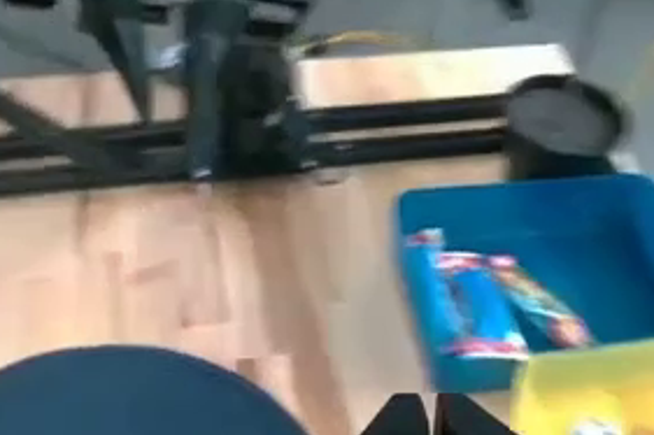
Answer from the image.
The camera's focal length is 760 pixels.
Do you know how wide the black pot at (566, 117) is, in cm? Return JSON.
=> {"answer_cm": 11.7}
